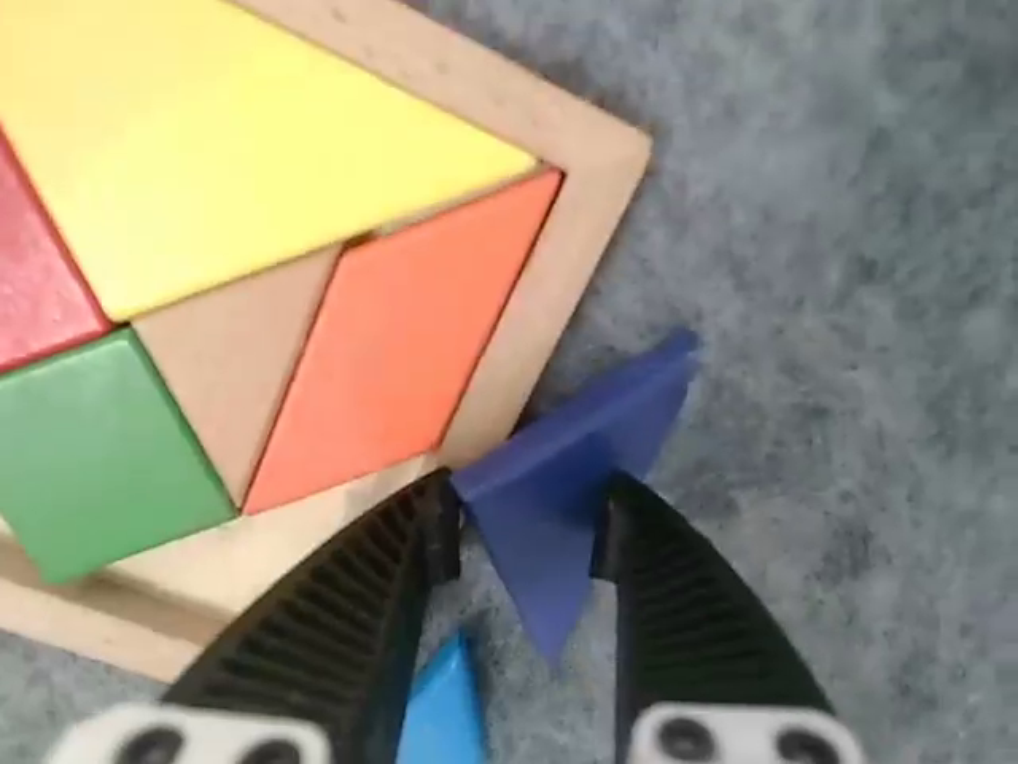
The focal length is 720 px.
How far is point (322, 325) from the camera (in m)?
0.111
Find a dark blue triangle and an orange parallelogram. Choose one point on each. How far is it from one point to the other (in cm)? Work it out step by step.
Dark blue triangle: at (565, 462), depth ≈ 11.4 cm
Orange parallelogram: at (406, 341), depth ≈ 11.3 cm
Offset across the image ≈ 3.2 cm
Depth offset = 11.4 - 11.3 = 0.1 cm
Distance = √(offset across the image² + depth offset²) = √(3.2² + 0.1²) = 3.2 cm
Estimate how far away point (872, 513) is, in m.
0.132
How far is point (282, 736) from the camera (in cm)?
7.2
